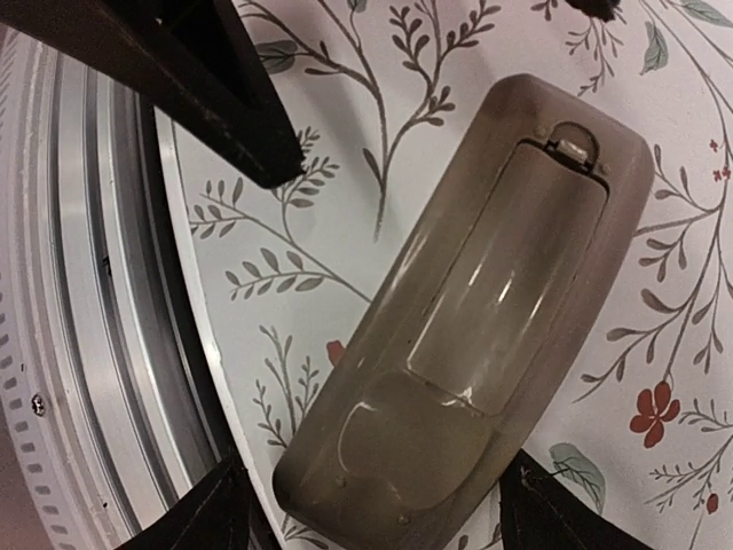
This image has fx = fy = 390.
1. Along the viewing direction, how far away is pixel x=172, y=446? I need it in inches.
about 4.5 in
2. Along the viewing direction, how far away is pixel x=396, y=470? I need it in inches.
about 3.0 in
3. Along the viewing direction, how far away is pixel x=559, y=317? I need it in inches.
about 2.9 in
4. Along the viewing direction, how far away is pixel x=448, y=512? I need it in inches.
about 2.9 in
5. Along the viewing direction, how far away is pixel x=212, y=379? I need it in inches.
about 5.0 in
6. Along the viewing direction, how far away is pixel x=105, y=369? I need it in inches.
about 4.8 in
